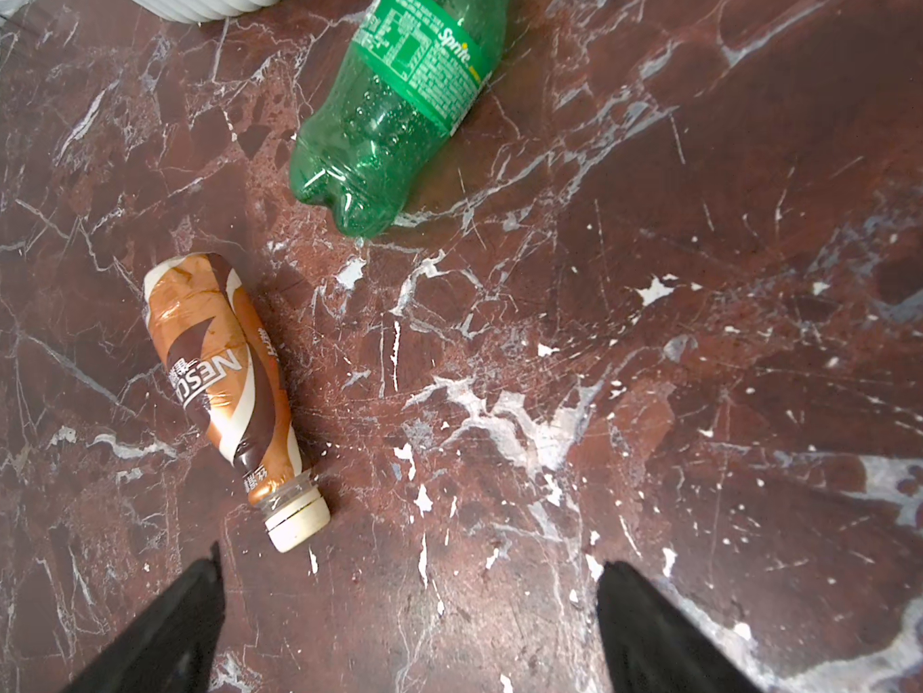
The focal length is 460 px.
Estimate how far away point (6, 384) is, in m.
0.492
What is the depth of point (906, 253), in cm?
15.3
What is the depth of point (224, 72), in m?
0.345
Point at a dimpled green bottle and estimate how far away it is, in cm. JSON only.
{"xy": [423, 55], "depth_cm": 19.4}
